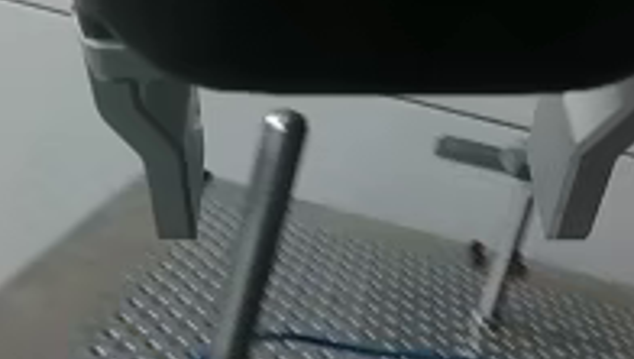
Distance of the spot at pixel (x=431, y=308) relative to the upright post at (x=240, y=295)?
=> about 350 millimeters
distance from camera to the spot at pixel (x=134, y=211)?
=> about 625 millimeters
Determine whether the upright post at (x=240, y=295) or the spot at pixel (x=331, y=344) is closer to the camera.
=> the upright post at (x=240, y=295)
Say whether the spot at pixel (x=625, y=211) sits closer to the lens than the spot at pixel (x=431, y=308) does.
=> nope
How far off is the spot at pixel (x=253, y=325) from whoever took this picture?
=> about 263 millimeters
